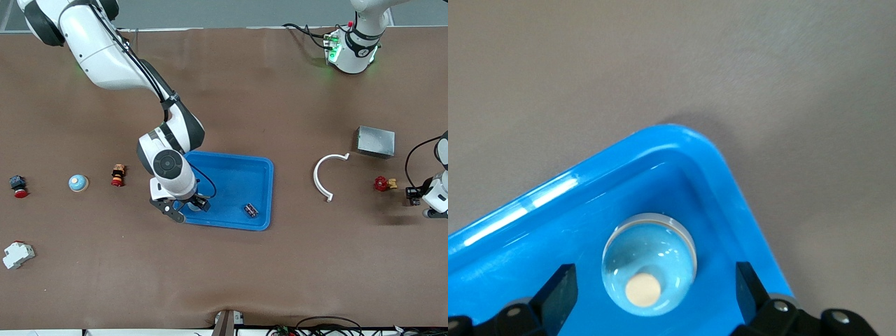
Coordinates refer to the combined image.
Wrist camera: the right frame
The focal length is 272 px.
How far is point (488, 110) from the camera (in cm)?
18.7
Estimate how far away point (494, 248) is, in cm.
19.4
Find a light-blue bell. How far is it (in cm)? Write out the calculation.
Pixel: (649, 265)
Edges: (649, 213), (649, 316)
Size in pixels = 316 − 213 = 103 px
Actual size ≈ 6.3 cm
Depth = focal length × actual size ÷ size in pixels = 272 × 6.3 ÷ 103 = 16.6 cm
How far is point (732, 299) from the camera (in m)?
0.198
